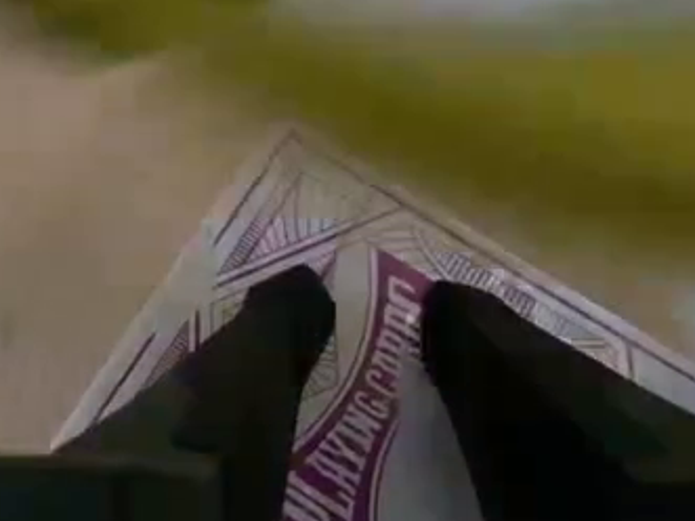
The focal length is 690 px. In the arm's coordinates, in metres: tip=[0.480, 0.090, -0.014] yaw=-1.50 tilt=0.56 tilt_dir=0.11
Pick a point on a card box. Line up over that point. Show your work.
Card box: at (355, 265)
Where the gripper would land: (369, 312)
Offset right in the image ≈ -0.002 m
Offset up in the image ≈ 0.007 m
Image right, in the arm's axes = (cos(yaw), sin(yaw)) = (cos(-1.50), sin(-1.50)) = (0.071, -0.997)
Image up, in the arm's axes = (-sin(yaw), cos(yaw)) = (0.997, 0.071)
Move = offset right × image right + offset up × image up = -0.002 × (0.071, -0.997) + 0.007 × (0.997, 0.071) = (0.007, 0.002) m
New position = tip + move = (0.480, 0.090) + (0.007, 0.002) = (0.487, 0.092) m
Length of the move = √(0.007² + 0.002²) = 0.007 m
Lined up already (within 0.02 m)? 0.007 < 0.02, so yes
